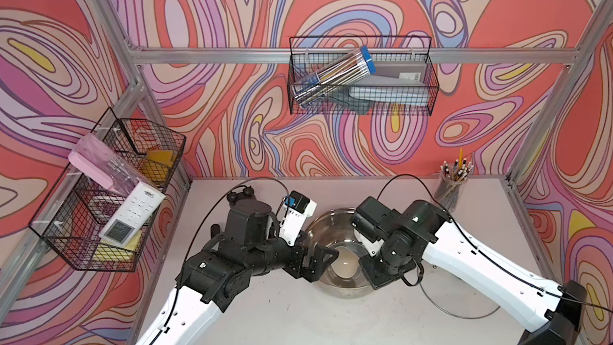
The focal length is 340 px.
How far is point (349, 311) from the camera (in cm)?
91.8
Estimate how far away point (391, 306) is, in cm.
92.5
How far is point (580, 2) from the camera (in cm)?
83.4
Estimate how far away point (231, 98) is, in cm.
102.7
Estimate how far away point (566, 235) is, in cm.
98.9
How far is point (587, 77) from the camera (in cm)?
90.8
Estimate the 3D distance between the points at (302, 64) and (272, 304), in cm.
64.9
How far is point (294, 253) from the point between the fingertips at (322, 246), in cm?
10.4
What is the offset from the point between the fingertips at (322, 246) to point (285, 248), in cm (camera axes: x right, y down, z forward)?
-6.2, -0.7, -9.6
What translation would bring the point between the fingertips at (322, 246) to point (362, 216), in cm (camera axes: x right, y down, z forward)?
7.3, -6.4, -10.3
